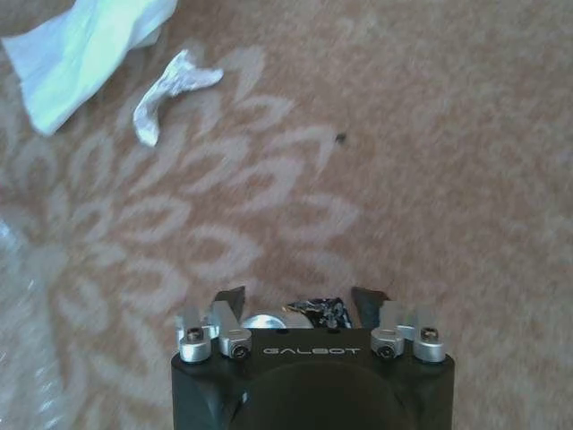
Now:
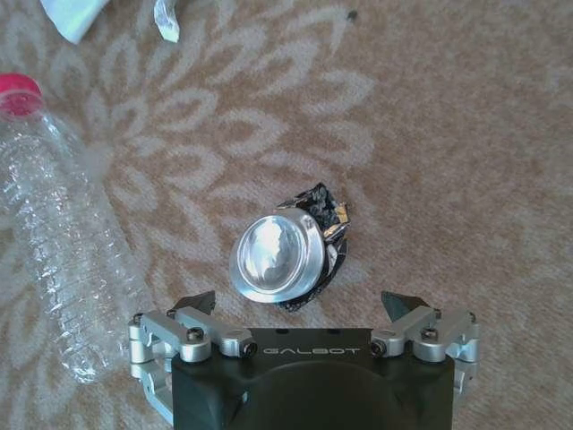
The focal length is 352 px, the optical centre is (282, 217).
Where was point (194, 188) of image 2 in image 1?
[151, 311]
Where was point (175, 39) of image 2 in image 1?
[152, 142]
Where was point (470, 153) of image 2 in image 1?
[462, 302]
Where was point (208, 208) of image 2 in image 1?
[163, 336]
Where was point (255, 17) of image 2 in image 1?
[240, 128]
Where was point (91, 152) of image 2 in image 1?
[43, 254]
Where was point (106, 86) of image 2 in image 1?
[73, 182]
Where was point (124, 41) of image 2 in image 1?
[101, 138]
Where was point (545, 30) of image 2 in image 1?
[539, 175]
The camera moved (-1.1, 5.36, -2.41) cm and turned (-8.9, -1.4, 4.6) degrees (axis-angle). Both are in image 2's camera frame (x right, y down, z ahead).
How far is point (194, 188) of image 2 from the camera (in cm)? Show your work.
In image 1: (151, 311)
Lens distortion: small
Corrected for the turn = (151, 311) rotated by (8.9, 1.4, -4.6) degrees = (170, 263)
Disparity in y = 263 - 188 = 75 px
Pixels from centre = 263 - 217 = 46 px
Depth = (focal length · move down - pixels from centre · move ahead) / disparity = (352 · 5.36 - 46 · (-2.41)) / 75 = (1886.72 - (-110.86)) / 75 = 1997.58 / 75 = 26.6 cm
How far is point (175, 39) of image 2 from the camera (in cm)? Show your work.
In image 1: (152, 142)
Lens distortion: small
Corrected for the turn = (152, 142) rotated by (8.9, 1.4, -4.6) degrees = (148, 94)
Disparity in y = 94 - 39 = 55 px
Pixels from centre = 94 - 217 = -123 px
Depth = (focal length · move down - pixels from centre · move ahead) / disparity = (352 · 5.36 - (-123) · (-2.41)) / 55 = (1886.72 - 296.43) / 55 = 1590.29 / 55 = 28.9 cm
